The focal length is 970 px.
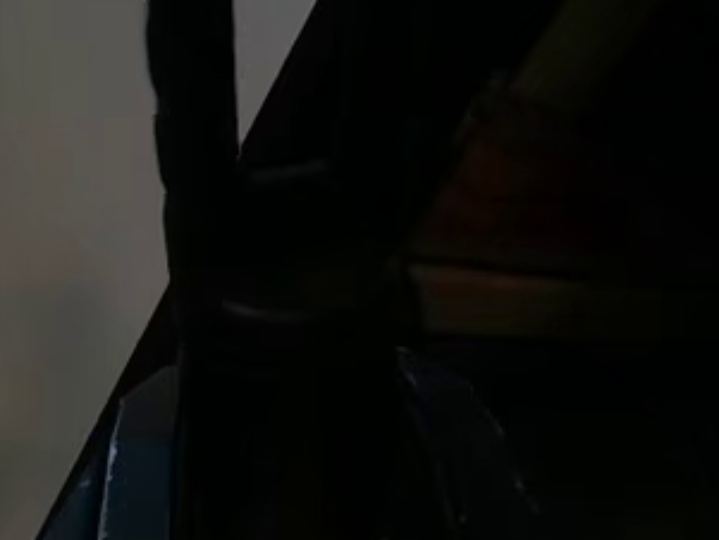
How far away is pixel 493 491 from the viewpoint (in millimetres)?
82

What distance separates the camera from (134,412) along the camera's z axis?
0.089m

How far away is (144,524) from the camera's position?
0.075 meters

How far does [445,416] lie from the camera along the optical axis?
0.294 feet

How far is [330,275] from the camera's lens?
83 mm

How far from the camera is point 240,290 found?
0.081 metres

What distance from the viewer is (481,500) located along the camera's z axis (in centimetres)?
8.1

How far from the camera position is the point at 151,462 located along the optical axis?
0.081 m
